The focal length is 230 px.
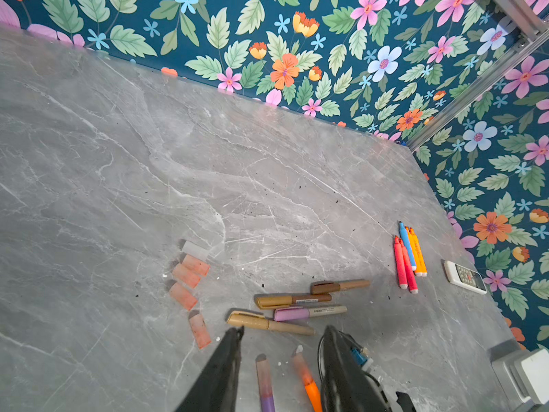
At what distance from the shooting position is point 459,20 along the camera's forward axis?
54.8cm

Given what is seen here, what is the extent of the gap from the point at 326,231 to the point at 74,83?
506mm

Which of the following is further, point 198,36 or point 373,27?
point 373,27

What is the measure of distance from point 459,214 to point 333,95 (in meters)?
0.556

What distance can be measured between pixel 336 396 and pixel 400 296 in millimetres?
470

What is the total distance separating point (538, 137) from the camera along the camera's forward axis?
23.09 inches

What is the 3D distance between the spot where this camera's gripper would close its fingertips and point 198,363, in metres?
0.242

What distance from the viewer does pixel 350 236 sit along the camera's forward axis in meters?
0.489

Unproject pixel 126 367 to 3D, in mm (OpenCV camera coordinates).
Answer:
(-159, 163, 251)

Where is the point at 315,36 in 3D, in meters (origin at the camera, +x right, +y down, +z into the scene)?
(0.093, -0.359, 0.523)

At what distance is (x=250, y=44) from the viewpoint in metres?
0.513

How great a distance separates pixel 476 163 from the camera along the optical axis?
27.83 inches

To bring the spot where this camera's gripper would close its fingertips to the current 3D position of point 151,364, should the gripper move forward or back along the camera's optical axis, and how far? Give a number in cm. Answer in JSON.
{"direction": "forward", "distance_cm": 16.7}

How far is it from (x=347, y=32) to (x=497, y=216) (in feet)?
2.120

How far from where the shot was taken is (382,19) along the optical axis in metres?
0.518

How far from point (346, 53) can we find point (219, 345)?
65.9 centimetres

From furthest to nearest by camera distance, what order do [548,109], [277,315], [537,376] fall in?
[548,109] > [537,376] > [277,315]

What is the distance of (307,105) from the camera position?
0.664m

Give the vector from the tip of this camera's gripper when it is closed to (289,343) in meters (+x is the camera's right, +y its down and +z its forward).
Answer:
(0.019, 0.135, 0.237)

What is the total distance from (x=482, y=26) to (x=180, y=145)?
779 millimetres

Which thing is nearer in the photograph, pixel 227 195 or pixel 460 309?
pixel 227 195

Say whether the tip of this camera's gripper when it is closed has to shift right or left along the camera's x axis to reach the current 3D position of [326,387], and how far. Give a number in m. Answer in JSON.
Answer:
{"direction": "right", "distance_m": 0.018}

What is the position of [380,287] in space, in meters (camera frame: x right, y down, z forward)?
(0.215, 0.154, 0.453)

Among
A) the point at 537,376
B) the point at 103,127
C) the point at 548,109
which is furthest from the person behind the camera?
the point at 548,109

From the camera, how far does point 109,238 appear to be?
30.6 centimetres

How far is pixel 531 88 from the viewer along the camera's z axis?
0.605m
